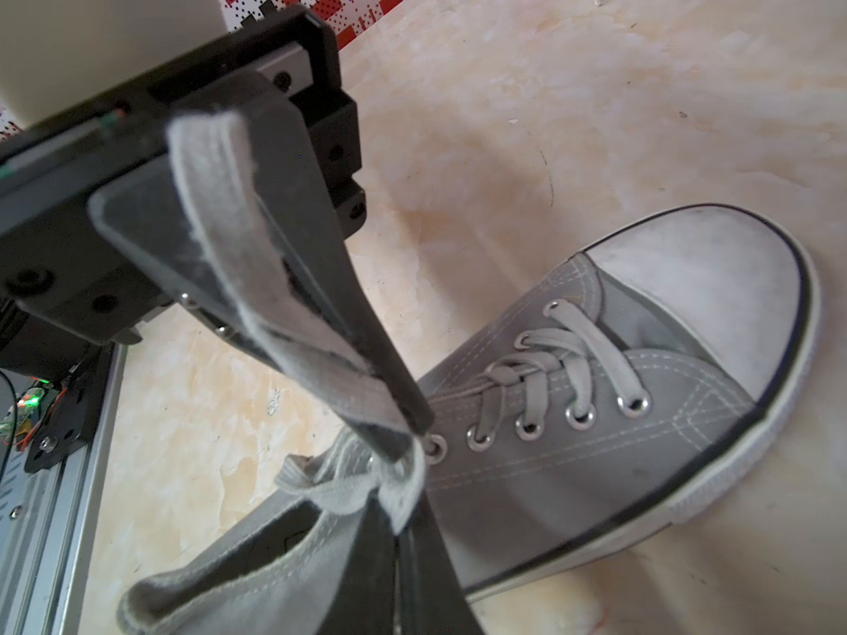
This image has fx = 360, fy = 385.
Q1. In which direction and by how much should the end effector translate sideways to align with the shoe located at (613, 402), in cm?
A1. 6.9 right

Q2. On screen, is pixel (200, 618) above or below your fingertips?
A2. Below

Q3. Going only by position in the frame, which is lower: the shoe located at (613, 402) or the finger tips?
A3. The finger tips

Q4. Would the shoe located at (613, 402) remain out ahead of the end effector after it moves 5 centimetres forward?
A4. Nope

